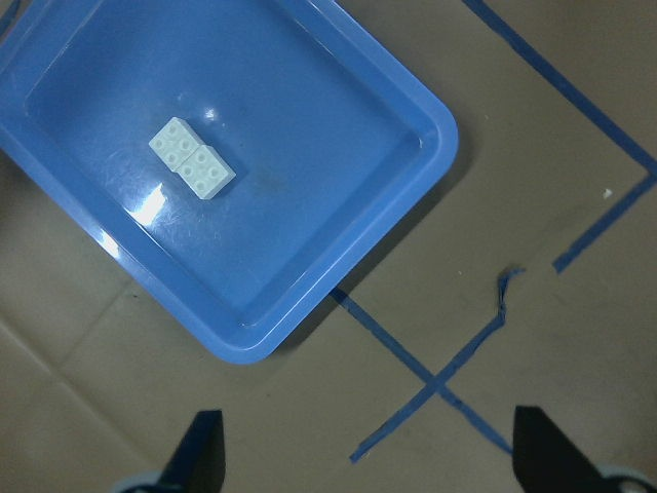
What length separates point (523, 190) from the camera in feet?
1.228

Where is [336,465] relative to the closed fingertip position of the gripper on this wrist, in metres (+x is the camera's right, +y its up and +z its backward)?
(-0.007, -0.135, -0.259)

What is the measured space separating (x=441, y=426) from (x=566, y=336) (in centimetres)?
12.6

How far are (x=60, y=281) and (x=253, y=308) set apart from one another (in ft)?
0.605

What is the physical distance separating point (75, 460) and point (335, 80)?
42.6 cm

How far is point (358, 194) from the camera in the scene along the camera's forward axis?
1.283 feet

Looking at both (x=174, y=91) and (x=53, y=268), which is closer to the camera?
(x=174, y=91)

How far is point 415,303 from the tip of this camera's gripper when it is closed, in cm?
24.2

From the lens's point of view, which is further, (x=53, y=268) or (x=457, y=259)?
(x=53, y=268)

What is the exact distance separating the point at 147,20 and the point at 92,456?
1.314 ft

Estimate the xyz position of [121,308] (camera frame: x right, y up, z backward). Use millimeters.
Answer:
(-189, -56, -432)

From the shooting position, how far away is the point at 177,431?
1.434 feet

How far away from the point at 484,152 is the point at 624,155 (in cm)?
10.4

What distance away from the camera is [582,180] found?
1.206 ft

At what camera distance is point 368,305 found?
40.1cm

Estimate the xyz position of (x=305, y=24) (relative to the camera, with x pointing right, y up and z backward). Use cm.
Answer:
(-2.0, 17.7, -38.1)

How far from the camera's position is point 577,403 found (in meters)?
0.385

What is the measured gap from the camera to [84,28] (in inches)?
16.14

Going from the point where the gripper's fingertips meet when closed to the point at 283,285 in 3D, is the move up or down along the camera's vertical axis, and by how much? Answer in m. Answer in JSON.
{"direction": "up", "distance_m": 0.025}

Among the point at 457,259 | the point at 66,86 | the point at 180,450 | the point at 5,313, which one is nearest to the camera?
the point at 180,450

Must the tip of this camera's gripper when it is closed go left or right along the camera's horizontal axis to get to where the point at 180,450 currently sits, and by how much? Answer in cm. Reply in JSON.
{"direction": "left", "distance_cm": 5.0}

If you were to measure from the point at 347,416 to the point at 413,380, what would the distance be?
0.215ft

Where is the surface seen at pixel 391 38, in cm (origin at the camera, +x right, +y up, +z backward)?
(4.8, 16.4, -37.7)

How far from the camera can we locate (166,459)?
17.39 inches

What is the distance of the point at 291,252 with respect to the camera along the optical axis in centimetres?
40.4

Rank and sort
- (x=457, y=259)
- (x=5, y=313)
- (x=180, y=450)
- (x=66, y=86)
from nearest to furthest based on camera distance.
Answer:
(x=180, y=450)
(x=457, y=259)
(x=66, y=86)
(x=5, y=313)
